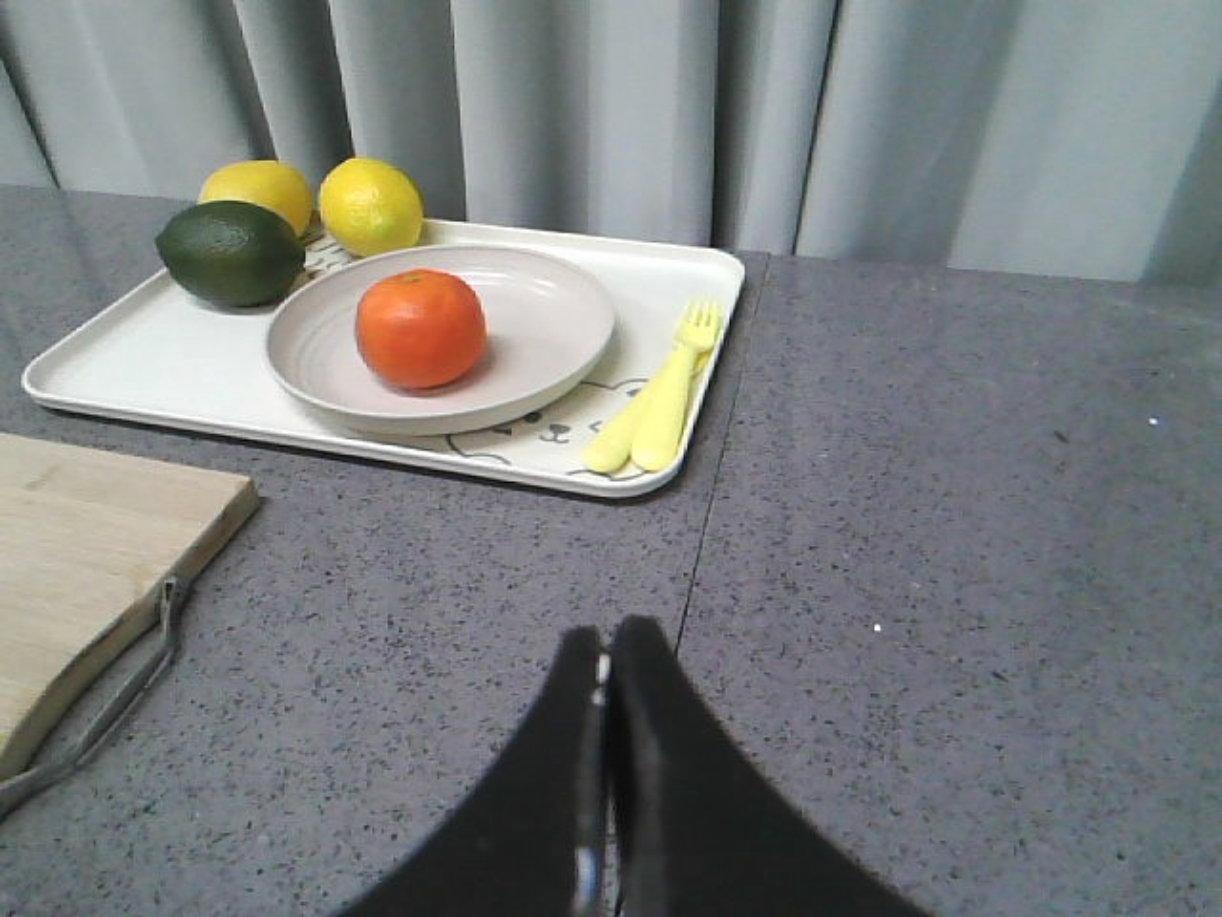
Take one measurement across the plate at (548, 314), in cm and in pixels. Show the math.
Physical size: about 19.3 cm
Edges: (266, 350), (613, 330)
Apparent size = sqrt((613 - 266)^2 + (350 - 330)^2) = 348 px
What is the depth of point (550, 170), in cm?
70.4
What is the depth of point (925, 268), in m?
0.65
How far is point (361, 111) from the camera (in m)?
0.69
